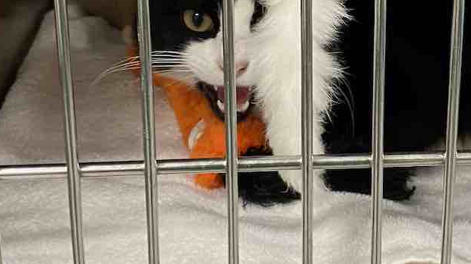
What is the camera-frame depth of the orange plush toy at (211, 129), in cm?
69.6
